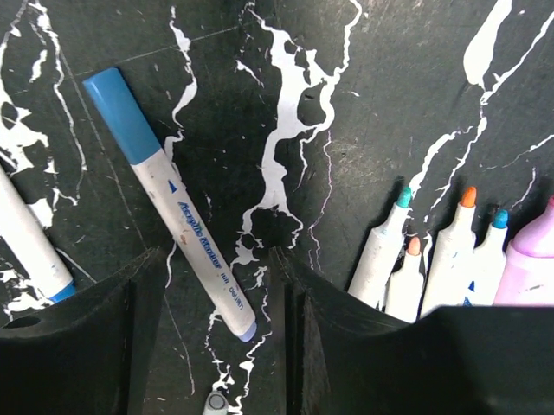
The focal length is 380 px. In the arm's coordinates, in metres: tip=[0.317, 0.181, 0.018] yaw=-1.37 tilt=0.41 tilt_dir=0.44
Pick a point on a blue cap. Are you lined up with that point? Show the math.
Blue cap: pixel (112, 97)
Where the gripper would land: (216, 254)
Offset right in the picture ~ -0.031 m
Offset up in the picture ~ 0.061 m
Picture right, in the arm's axes = (cos(yaw), sin(yaw)) = (cos(-1.37), sin(-1.37)) = (0.199, -0.980)
Picture up, in the arm's axes = (-sin(yaw), cos(yaw)) = (0.980, 0.199)
Move = offset right * picture right + offset up * picture up = -0.031 * (0.199, -0.980) + 0.061 * (0.980, 0.199) = (0.054, 0.043) m
Target = tip + move = (0.317, 0.181) + (0.054, 0.043) = (0.371, 0.224) m
Distance to move = sqrt(0.054**2 + 0.043**2) = 0.069 m
Lined up (within 0.02 m)? 0.069 >= 0.02, so no
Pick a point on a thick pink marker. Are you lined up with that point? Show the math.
Thick pink marker: pixel (545, 252)
Where the gripper would land: (216, 254)
Offset right in the picture ~ 0.119 m
Offset up in the picture ~ 0.010 m
Picture right, in the arm's axes = (cos(yaw), sin(yaw)) = (cos(-1.37), sin(-1.37)) = (0.199, -0.980)
Picture up, in the arm's axes = (-sin(yaw), cos(yaw)) = (0.980, 0.199)
Move = offset right * picture right + offset up * picture up = 0.119 * (0.199, -0.980) + 0.010 * (0.980, 0.199) = (0.033, -0.115) m
Target = tip + move = (0.317, 0.181) + (0.033, -0.115) = (0.350, 0.066) m
Distance to move = sqrt(0.033**2 + (-0.115)**2) = 0.120 m
Lined up (within 0.02 m)? 0.120 >= 0.02, so no
